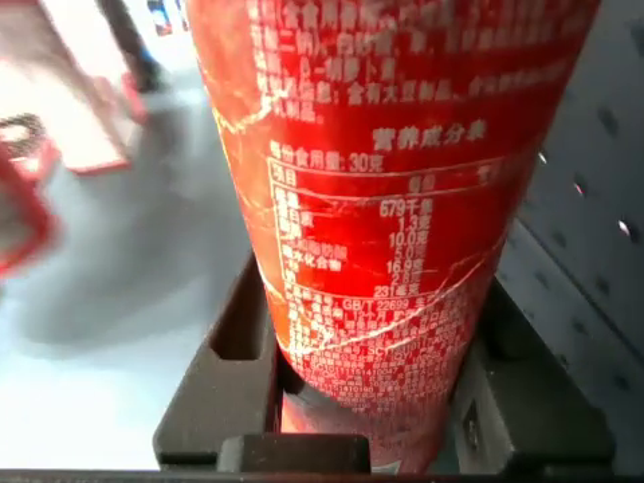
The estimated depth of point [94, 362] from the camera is 9.6 inches.
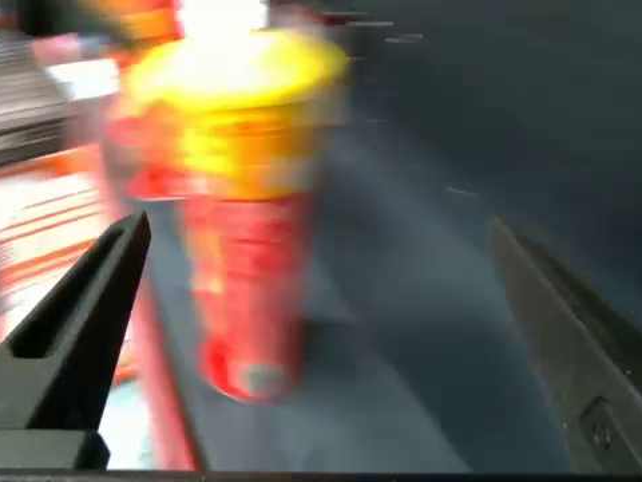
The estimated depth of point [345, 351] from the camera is 13.2 inches.
